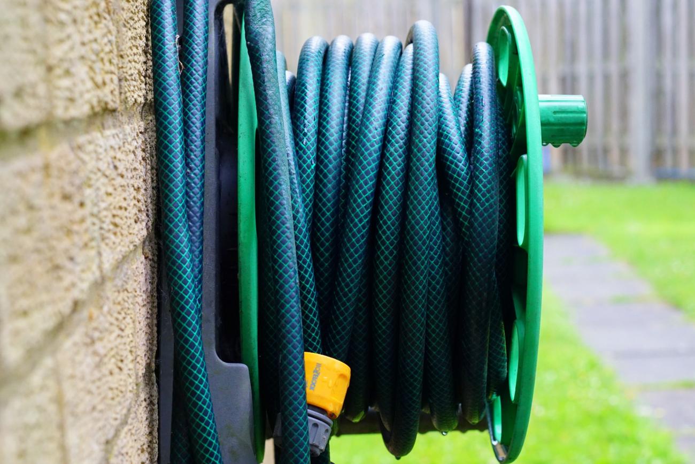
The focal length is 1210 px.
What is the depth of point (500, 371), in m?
0.87
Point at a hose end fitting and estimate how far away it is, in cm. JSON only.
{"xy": [321, 398], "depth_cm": 76.3}
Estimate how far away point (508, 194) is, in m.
0.85
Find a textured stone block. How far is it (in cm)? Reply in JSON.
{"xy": [123, 191], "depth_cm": 65.9}
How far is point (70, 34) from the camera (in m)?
0.57
